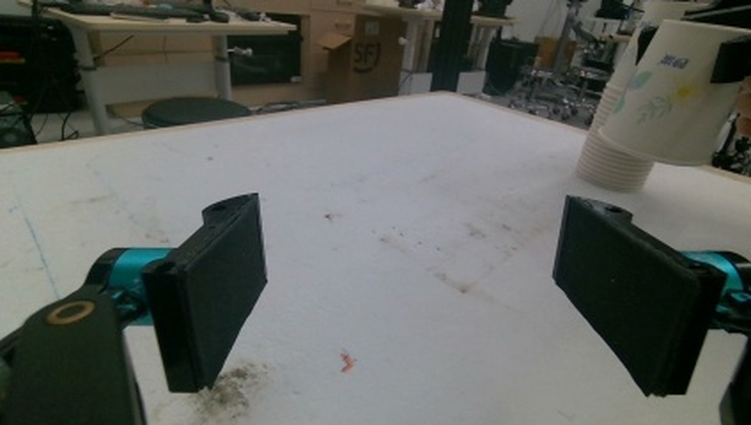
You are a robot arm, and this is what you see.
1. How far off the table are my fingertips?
9.4 centimetres
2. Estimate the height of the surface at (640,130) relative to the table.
9.6 centimetres
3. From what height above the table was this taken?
15.5 centimetres
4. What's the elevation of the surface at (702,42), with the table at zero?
15.3 centimetres
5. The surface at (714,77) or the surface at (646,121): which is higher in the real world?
The surface at (714,77)
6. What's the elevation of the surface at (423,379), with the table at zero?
0.0 centimetres
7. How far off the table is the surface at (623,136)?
8.8 centimetres
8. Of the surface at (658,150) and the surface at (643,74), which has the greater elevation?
The surface at (643,74)
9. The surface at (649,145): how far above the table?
8.8 centimetres
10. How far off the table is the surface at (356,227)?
0.0 centimetres
